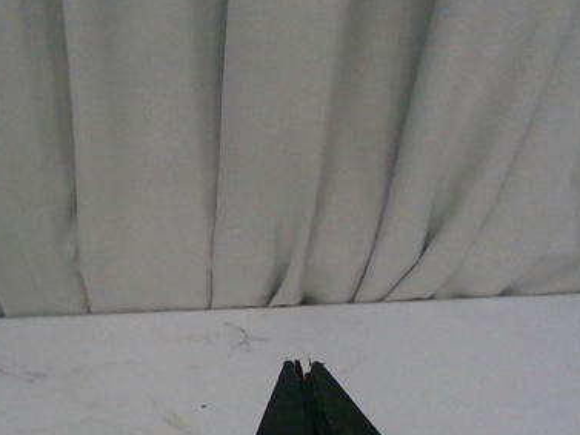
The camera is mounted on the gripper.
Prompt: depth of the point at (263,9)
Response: Approximately 34.5 centimeters.

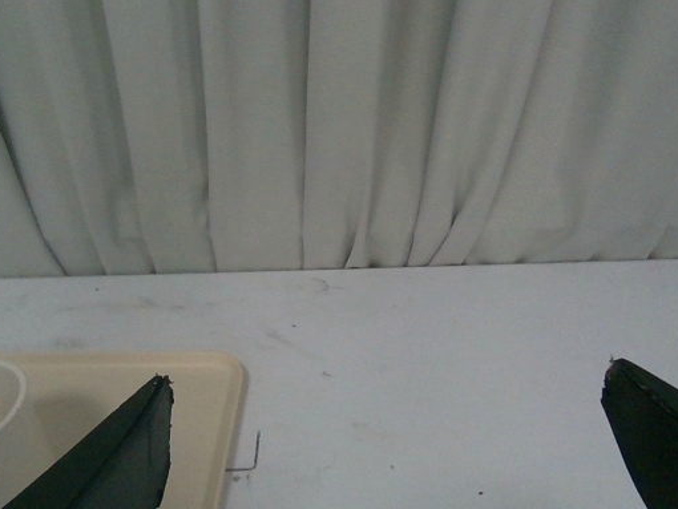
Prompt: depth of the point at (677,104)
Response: Approximately 51.5 centimeters.

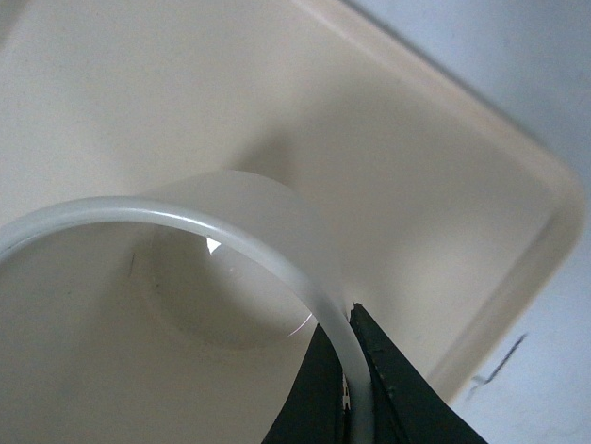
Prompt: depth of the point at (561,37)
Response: Approximately 18.3 centimeters.

